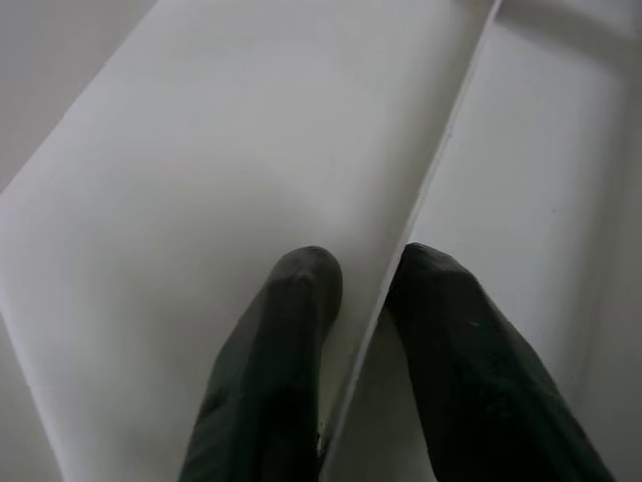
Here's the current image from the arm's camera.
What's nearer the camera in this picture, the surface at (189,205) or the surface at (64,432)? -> The surface at (64,432), by the look of it.
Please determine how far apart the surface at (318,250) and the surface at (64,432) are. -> Close to 2.9 inches.
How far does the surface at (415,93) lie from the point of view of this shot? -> Roughly 5.2 inches from the viewpoint.
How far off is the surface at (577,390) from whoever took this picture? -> Estimated at 3.7 inches.
